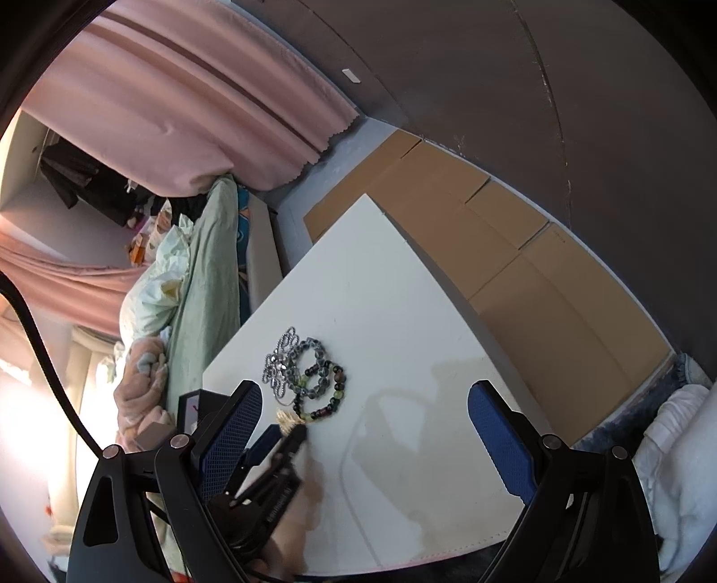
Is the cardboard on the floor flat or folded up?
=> The cardboard is lying flat on the floor.
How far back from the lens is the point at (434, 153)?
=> It's roughly 92.0 cm from the lens.
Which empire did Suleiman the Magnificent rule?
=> The Ottoman Empire
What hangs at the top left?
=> A pink curtain hangs there.
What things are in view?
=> In view are a white table, beaded jewelry, pink curtains, a bed with bedding, cardboard on the floor and gripper fingers with blue pads.
